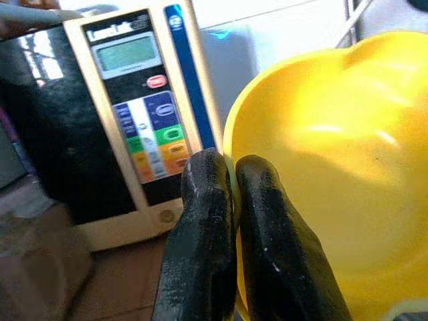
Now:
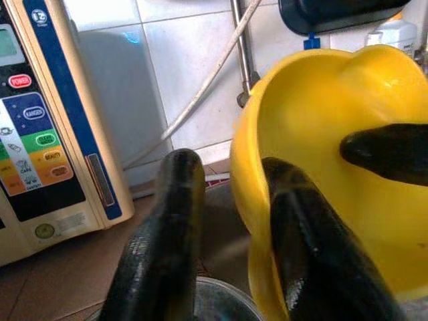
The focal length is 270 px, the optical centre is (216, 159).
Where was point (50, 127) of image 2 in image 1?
[177, 122]
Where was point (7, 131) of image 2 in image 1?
[144, 126]
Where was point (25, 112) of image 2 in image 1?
[158, 109]
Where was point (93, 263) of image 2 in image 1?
hidden
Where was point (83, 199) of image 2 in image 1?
hidden
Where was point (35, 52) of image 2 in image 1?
[170, 55]
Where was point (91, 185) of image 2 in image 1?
hidden
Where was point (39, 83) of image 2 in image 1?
[171, 83]
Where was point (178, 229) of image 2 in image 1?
on the gripper
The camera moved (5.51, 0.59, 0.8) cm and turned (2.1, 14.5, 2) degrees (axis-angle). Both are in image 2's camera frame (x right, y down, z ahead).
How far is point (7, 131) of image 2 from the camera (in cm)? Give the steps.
Match in image 1: (144, 126)
Lens distortion: small
Corrected for the turn = (144, 126) rotated by (-2.1, -14.5, -2) degrees = (63, 137)
Disparity in x = 63 - 7 = 56 px
Pixels from centre = 63 - 216 = -153 px
Depth = (focal length × move right - pixels from centre × move ahead) / disparity = (270 × 5.51 - (-153) × 0.8) / 56 = (1487.7 - (-122.4)) / 56 = 1610.1 / 56 = 28.8 cm
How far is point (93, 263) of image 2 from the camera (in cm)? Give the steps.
Match in image 1: hidden, so can't triangulate
Depth ≈ 32.1 cm
